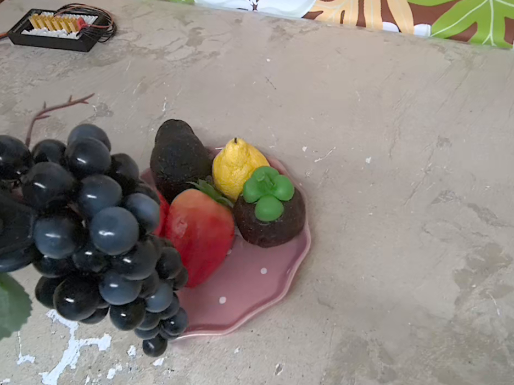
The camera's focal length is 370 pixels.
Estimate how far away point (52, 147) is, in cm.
16.3
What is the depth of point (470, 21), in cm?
50.6
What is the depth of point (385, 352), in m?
0.296
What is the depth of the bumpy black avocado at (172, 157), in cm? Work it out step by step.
Actual size ≈ 5.2 cm
Edges: (151, 172), (199, 140)
Apparent size = √((199 - 151)² + (172 - 140)²) = 58 px
Depth = focal length · actual size / apparent size = 370 · 5.2 / 58 = 33.2 cm
